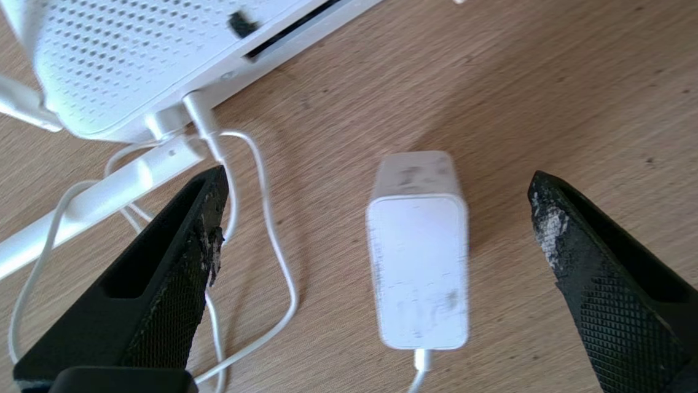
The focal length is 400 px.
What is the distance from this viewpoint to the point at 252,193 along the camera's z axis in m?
0.191

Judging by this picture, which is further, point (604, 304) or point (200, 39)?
point (200, 39)

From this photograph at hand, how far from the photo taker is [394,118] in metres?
0.177

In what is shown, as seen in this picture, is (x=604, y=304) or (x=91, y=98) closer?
(x=604, y=304)

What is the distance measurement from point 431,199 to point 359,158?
0.215 feet

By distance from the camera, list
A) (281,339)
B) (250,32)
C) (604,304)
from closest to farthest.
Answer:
(604,304)
(250,32)
(281,339)

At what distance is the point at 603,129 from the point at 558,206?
92mm

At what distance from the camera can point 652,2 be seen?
0.161 meters

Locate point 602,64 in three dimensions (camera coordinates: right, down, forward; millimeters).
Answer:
(104, -54, 166)

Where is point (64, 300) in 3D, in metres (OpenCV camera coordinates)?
(-0.161, 0.059, 0.224)

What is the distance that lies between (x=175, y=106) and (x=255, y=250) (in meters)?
0.074

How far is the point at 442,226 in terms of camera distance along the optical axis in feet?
0.399

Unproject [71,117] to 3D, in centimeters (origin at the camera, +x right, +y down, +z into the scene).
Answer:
(-11.6, -3.3, 16.6)

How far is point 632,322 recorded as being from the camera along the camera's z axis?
0.241ft

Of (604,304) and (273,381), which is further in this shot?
(273,381)

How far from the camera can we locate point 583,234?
90 millimetres

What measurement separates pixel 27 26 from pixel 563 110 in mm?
225

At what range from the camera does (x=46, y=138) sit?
0.215 meters

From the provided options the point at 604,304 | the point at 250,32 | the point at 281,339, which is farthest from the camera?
the point at 281,339

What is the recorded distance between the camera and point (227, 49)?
0.507ft

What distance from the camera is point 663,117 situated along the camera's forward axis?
0.164 meters

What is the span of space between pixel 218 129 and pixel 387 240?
0.094 meters

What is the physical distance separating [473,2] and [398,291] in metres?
0.125
